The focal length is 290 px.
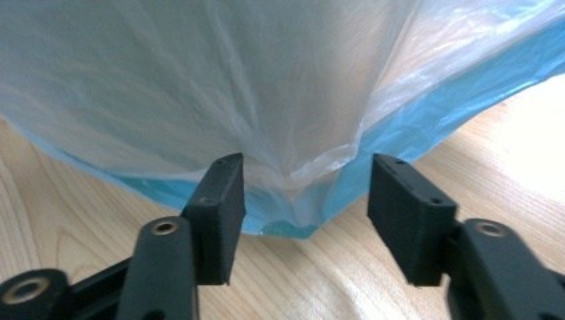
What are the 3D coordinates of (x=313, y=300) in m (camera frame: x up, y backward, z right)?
(-0.065, -0.134, 0.015)

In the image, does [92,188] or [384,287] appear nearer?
[384,287]

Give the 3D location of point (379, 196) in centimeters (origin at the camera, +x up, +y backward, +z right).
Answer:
(-1.2, -9.2, 3.1)

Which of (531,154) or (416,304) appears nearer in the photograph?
(416,304)

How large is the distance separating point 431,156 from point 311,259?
0.11 metres

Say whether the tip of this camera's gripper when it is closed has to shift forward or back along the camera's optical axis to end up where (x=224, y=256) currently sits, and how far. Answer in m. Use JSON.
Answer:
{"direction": "back", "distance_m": 0.036}

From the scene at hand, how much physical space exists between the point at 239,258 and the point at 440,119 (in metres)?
0.12

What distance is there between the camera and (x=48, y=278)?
0.180 ft

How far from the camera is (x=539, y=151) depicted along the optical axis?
18.7 centimetres

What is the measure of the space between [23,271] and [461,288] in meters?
0.19

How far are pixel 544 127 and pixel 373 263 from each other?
167 millimetres

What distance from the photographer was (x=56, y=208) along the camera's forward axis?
0.569ft

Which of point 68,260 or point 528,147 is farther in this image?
point 528,147

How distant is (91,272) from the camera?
0.15 meters

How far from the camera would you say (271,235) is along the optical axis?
0.499 ft

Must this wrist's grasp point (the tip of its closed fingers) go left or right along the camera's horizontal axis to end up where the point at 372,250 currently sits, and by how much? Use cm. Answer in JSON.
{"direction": "right", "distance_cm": 3.8}

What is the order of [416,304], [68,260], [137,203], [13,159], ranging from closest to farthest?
[416,304] → [68,260] → [137,203] → [13,159]

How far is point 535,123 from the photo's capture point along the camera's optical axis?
0.672 feet

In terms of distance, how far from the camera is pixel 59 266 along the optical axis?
0.490 feet

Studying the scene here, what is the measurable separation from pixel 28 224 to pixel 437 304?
22.2cm

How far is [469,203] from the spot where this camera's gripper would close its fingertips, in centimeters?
11.2

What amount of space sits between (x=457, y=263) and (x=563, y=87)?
10.35 inches

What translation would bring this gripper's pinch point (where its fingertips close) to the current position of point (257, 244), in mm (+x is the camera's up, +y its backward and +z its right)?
(-38, -41, -22)

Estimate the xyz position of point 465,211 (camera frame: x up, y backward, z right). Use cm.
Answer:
(-2.9, -16.0, 10.2)

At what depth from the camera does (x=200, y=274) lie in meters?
0.08

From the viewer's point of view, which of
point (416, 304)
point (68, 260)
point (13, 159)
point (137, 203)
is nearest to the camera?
point (416, 304)

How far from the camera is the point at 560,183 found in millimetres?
169
